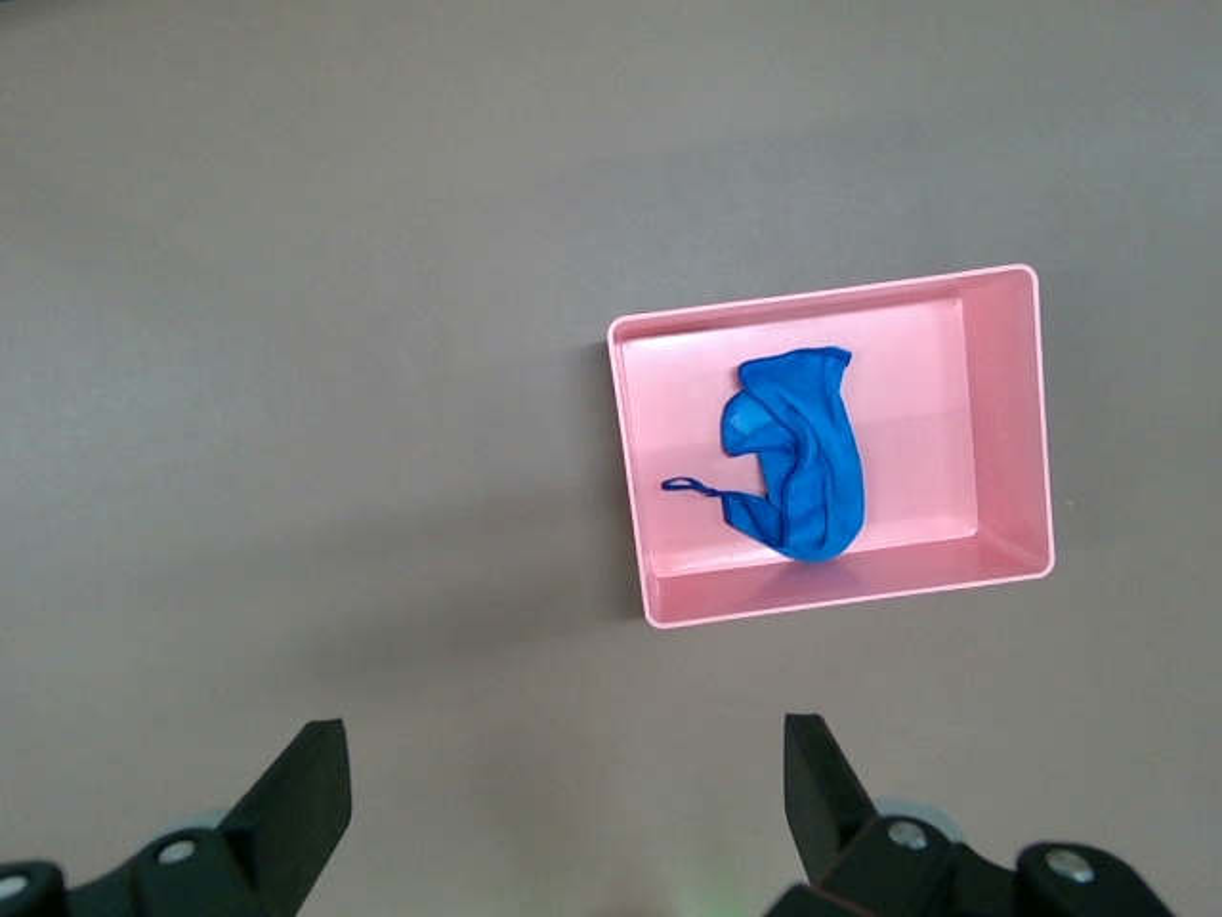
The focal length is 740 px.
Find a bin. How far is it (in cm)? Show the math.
Pixel: (953, 383)
Opposite edges: (628, 474), (1042, 420)
Size in pixels = √((1042 - 628)² + (474 - 420)²) = 418 px
Physical size ≈ 33.3 cm
Distance = focal length × physical size / size in pixels = 740 × 33.3 / 418 = 59.0 cm
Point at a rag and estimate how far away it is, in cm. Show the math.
Pixel: (802, 459)
Opposite edges: (746, 533), (849, 352)
Size in pixels = √((849 - 746)² + (533 - 352)²) = 208 px
Physical size ≈ 18.0 cm
Distance = focal length × physical size / size in pixels = 740 × 18.0 / 208 = 64.0 cm
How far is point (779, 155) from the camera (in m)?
0.623
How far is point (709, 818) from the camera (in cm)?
70.4
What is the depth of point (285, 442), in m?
0.657
